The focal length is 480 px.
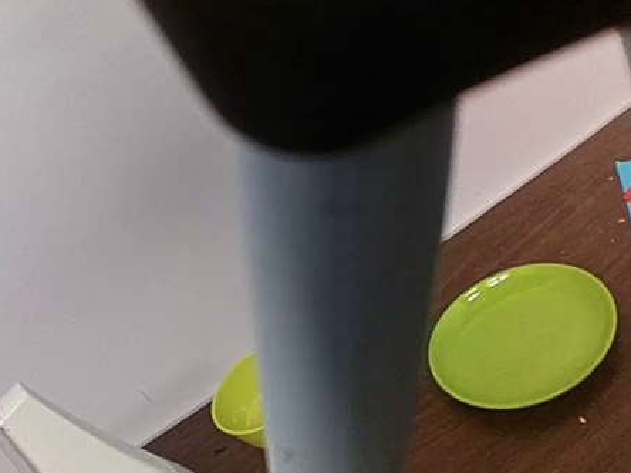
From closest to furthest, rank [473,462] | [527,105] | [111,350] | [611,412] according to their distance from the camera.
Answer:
[611,412], [473,462], [111,350], [527,105]

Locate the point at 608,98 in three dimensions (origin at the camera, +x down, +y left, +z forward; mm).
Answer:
(-207, -418, 583)

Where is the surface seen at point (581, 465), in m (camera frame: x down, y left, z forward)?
(0.134, -0.161, 0.233)

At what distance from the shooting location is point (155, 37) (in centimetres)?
43.5

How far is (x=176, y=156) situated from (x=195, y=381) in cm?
25.4

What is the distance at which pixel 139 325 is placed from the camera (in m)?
0.493

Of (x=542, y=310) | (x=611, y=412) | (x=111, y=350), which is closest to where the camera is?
(x=611, y=412)

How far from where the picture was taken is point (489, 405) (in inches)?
11.53

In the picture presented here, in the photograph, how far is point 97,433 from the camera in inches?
10.56

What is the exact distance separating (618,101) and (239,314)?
0.606 m

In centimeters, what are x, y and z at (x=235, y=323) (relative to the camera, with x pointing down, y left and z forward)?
(9.6, 9.0, 52.0)

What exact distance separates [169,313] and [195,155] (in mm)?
171

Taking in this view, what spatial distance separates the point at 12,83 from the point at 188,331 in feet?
1.080

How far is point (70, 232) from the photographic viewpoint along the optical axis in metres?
0.454

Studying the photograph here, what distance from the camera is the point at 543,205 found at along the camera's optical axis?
0.486m

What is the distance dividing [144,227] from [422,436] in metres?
0.335

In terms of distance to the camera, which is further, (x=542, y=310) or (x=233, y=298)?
(x=233, y=298)

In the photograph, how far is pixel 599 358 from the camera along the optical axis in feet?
0.894

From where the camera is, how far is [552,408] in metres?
0.281

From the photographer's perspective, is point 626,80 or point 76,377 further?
point 626,80

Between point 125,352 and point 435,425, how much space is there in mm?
348

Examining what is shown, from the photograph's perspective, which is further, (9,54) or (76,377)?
(76,377)

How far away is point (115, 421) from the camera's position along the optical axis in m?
0.509
